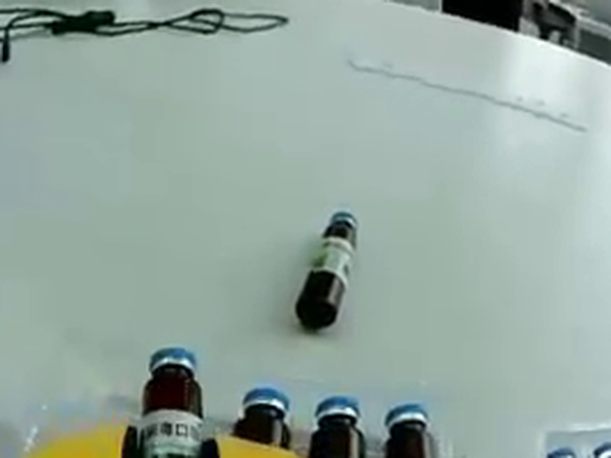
Q1. Looking at this photo, what's the depth of the surface at (504, 163)? Tell me briefly.
A1. The surface at (504, 163) is at a depth of 36.6 cm.

Q2. Please report the distance between the lens and the surface at (298, 342). Use a full sentence.
A2. By my estimate, the surface at (298, 342) is 19.3 cm from the camera.

Q3. Which sits in front relative to the camera, the surface at (591, 303) or the surface at (250, 5)? Use a full sentence.
A3. Out of the surface at (591, 303) and the surface at (250, 5), closest to the camera is the surface at (591, 303).

Q4. Taking the surface at (246, 447) as the reference, how far behind it is the surface at (399, 166) in depth? Use a full sentence.
A4. The range offset of the surface at (399, 166) beyond the surface at (246, 447) is 23.7 cm.

Q5. Give me the depth of the surface at (246, 53). Use a full sentence.
A5. The camera is separated from the surface at (246, 53) by 50.0 cm.

Q6. What's the straight distance from the surface at (399, 166) over to the surface at (504, 163)? Reply in plain English.
A6. Straight-line distance, the surface at (399, 166) to the surface at (504, 163): 10.3 cm.

